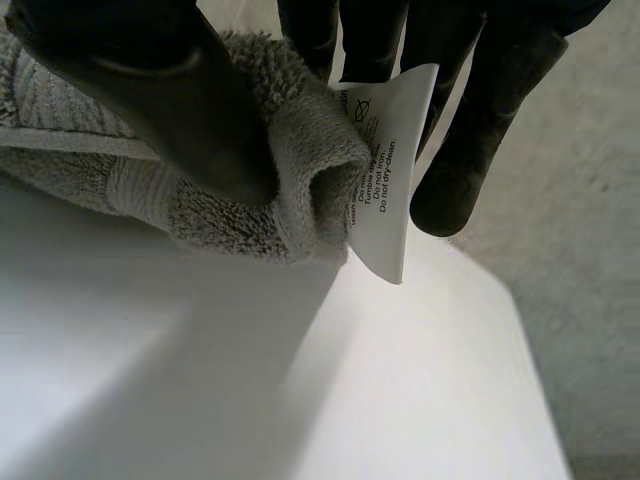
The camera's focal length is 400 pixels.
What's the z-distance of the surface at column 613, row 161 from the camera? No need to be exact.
57 cm
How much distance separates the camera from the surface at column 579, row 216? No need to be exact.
60 cm
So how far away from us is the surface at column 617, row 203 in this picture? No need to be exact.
58 cm
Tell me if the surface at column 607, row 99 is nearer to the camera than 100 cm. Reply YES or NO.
YES
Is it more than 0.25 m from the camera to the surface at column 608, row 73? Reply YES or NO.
YES
